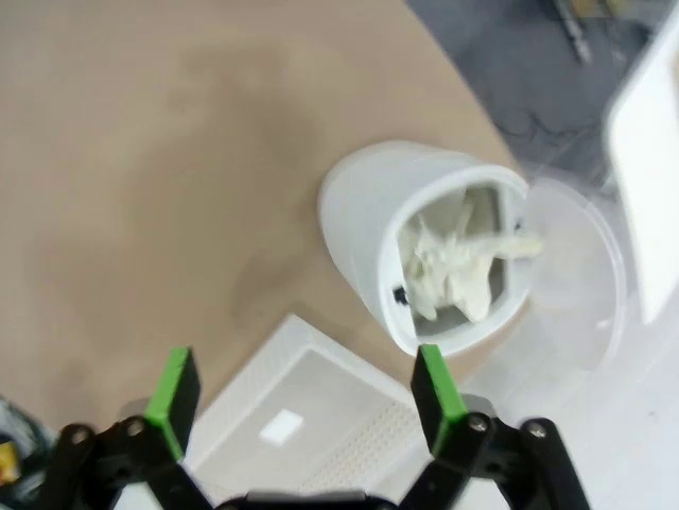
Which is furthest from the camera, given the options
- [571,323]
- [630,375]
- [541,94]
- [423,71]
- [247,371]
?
[541,94]

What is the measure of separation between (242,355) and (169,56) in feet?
0.94

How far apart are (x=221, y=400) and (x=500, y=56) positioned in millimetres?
1498

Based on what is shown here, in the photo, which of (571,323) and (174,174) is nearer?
(571,323)

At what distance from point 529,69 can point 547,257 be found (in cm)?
149.5

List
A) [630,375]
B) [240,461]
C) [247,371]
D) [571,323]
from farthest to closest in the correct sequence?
[630,375], [240,461], [247,371], [571,323]

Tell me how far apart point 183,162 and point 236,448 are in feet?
1.10

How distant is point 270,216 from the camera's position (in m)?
0.33

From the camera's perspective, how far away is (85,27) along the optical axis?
0.697 ft

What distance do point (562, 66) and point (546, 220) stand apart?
1.66 metres

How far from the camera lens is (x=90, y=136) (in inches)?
9.94

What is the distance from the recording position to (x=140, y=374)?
0.35 m

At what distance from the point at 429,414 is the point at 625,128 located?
22.47 inches

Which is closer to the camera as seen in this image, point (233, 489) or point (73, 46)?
point (73, 46)

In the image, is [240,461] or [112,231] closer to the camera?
[112,231]

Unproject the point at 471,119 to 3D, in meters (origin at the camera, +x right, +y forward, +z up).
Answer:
(0.133, 0.355, 0.147)

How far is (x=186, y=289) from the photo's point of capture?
33.2cm

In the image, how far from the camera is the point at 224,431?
31.4cm

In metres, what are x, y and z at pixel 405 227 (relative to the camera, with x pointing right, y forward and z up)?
(0.047, 0.273, 0.027)

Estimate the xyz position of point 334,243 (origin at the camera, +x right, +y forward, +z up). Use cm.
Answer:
(-0.4, 31.1, 1.7)

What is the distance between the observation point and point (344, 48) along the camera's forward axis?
0.29m

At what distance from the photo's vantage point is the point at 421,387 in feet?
0.41

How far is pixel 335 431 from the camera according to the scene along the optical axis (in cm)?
45.9
